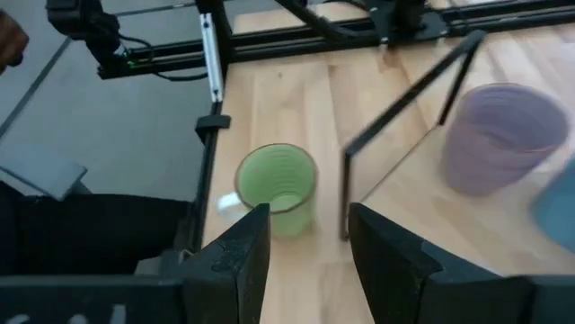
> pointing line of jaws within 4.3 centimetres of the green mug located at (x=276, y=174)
nope
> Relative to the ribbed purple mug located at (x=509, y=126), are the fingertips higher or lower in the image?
lower
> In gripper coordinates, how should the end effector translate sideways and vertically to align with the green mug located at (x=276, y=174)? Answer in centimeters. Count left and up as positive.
2.2, -7.8
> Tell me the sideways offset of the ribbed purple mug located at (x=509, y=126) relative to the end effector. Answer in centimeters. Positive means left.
-23.4
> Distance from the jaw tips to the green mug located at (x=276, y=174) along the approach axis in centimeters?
22.6
